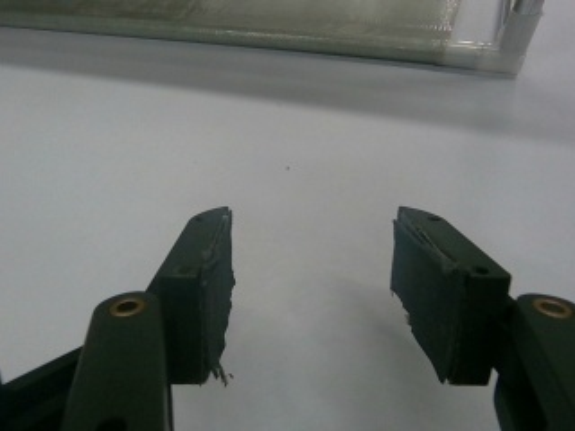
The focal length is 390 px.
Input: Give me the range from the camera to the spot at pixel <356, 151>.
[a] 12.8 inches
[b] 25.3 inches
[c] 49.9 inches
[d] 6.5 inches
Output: [d] 6.5 inches
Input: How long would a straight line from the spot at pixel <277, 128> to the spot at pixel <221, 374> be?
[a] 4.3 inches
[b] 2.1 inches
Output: [a] 4.3 inches
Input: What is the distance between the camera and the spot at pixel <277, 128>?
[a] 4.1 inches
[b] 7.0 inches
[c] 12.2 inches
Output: [b] 7.0 inches
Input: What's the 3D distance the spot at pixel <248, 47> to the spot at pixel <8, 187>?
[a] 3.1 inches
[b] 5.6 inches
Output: [b] 5.6 inches
